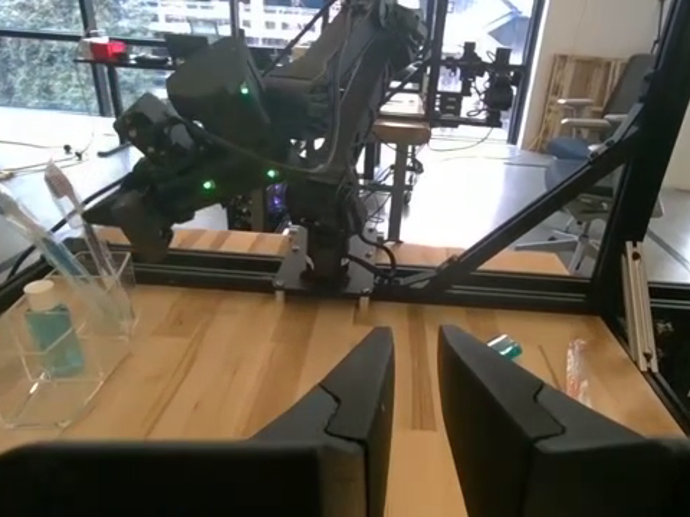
closer to viewer pixel <463, 464> vs pixel <677, 104>: pixel <463, 464>
closer to viewer pixel <380, 124> vs pixel <325, 359>: pixel <325, 359>
closer to viewer pixel <601, 28> vs pixel <433, 468>: pixel <433, 468>
pixel <262, 368> depth estimate: 47.8 cm
pixel <262, 368> distance from pixel <463, 464>: 41.6 cm
